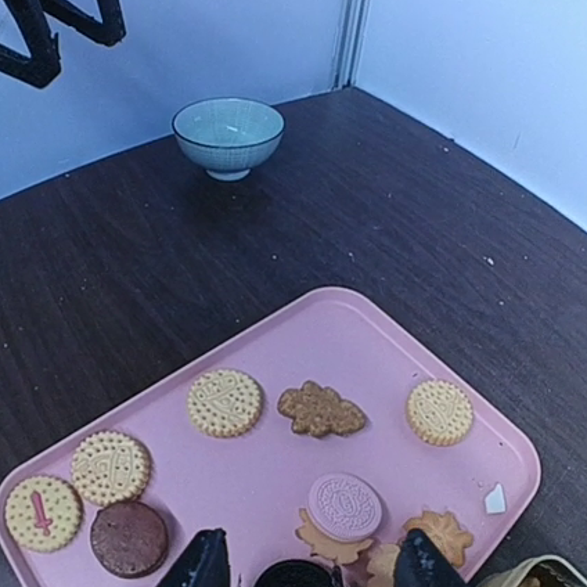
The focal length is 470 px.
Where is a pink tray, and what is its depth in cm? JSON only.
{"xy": [245, 483], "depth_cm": 26.4}
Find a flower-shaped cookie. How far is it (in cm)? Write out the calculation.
Position in the image: (319, 413)
Opposite edges: (278, 409), (360, 409)
Span in the image = 360 - 278 = 82 px
Physical span ≈ 5.3 cm
Distance = focal length × physical span / span in the image = 470 × 5.3 / 82 = 30.4 cm
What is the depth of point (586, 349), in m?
0.37
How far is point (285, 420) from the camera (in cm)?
29.6
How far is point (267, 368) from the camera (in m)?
0.32
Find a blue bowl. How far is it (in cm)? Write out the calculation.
Position in the image: (220, 122)
Opposite edges: (177, 139), (280, 139)
Span in the image = 280 - 177 = 103 px
Physical span ≈ 9.7 cm
Distance = focal length × physical span / span in the image = 470 × 9.7 / 103 = 44.3 cm
